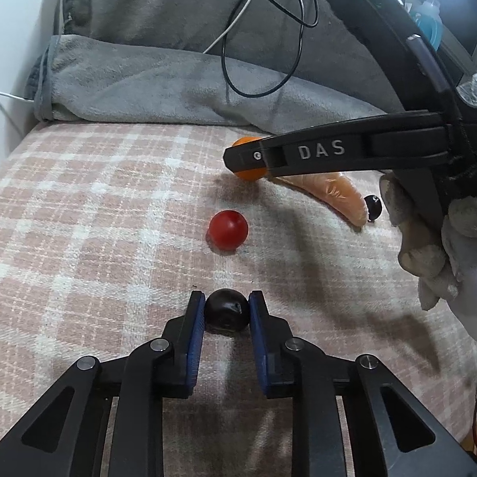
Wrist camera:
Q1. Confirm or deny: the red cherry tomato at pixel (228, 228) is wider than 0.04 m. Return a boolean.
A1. False

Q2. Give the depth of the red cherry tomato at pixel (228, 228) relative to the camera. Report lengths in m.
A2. Approx. 0.149 m

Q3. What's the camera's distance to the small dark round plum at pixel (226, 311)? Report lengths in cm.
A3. Approx. 11.3 cm

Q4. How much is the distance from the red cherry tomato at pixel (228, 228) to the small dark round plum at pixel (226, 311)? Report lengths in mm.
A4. Approx. 54 mm

